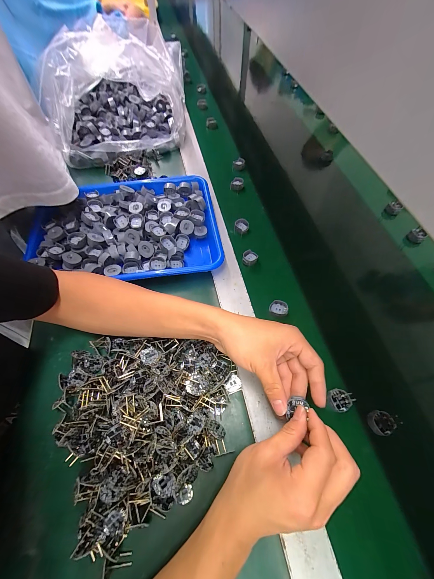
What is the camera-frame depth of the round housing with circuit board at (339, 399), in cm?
30.2
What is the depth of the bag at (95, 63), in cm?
51.5
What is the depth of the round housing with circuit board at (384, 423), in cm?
28.6
